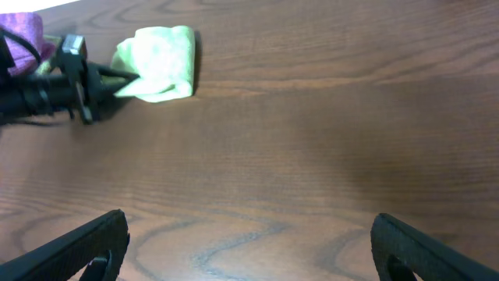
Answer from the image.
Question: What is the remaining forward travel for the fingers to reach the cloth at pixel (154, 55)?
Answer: 14.1 inches

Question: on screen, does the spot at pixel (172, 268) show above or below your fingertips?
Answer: below

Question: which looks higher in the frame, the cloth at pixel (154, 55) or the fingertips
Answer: the cloth at pixel (154, 55)

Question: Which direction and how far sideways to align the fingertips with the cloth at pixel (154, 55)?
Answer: 6.0 inches to the left

